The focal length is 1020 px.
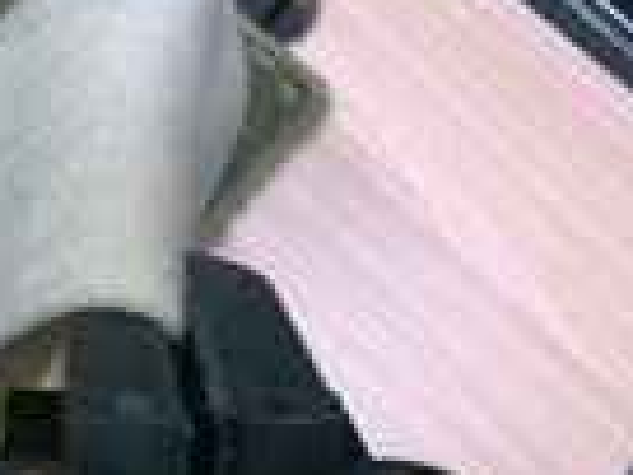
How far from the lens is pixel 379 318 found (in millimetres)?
445

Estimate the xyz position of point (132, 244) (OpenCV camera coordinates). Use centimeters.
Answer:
(-1.9, 0.1, 10.5)

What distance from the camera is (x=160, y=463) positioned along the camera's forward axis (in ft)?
0.254

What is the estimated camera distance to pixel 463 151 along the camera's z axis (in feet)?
1.568

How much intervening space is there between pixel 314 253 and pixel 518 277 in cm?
9.1

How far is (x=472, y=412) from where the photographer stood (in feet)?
1.470

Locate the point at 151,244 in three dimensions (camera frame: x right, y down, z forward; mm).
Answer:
(-18, 1, 107)

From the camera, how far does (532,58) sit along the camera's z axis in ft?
1.648

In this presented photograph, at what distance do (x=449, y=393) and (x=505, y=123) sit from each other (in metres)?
0.126

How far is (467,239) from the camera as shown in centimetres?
46.8

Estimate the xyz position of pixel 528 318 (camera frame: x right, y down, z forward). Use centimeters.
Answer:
(8.7, 3.5, 46.8)

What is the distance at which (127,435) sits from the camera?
0.252 feet

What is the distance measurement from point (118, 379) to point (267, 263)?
1.154ft

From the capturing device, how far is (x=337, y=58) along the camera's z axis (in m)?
0.471

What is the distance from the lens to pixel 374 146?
18.29 inches
